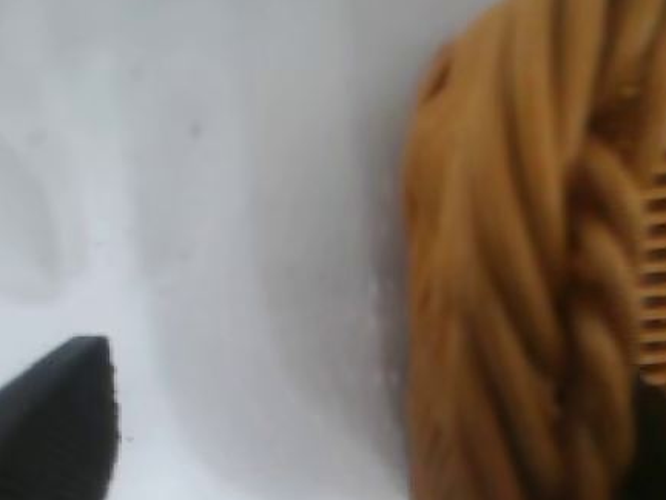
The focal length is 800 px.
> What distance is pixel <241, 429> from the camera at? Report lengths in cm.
Around 16.7 cm.
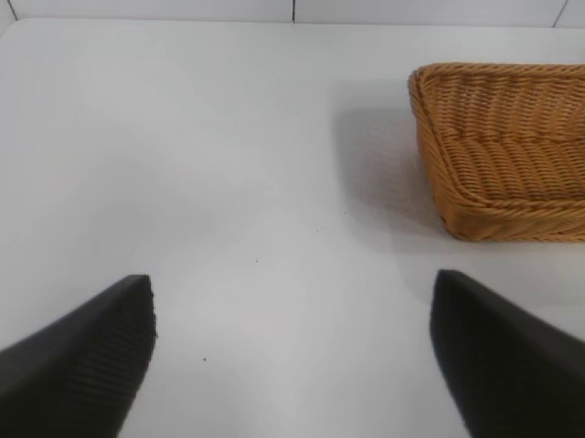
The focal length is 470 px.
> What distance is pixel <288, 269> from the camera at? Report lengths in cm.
Around 41.9 cm.
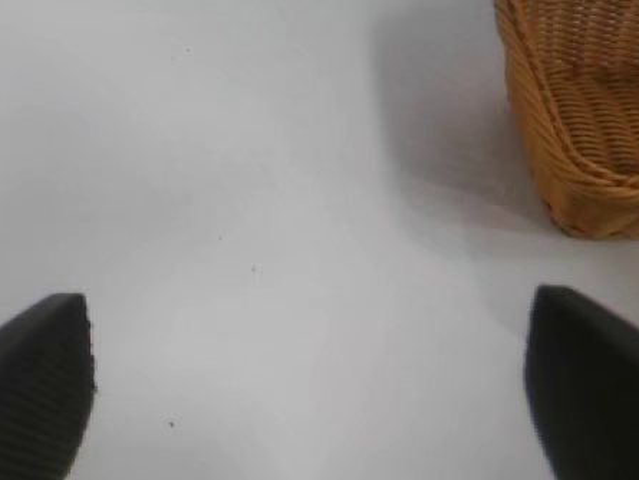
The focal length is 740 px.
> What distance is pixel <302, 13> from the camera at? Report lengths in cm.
Around 56.5 cm.
